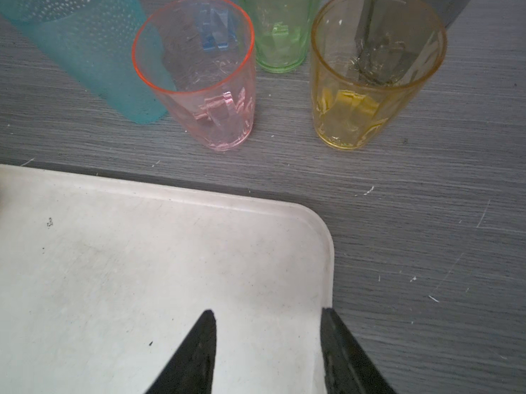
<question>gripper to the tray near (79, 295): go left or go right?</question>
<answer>left</answer>
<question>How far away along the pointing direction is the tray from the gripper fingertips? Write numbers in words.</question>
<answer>seventy-three millimetres</answer>
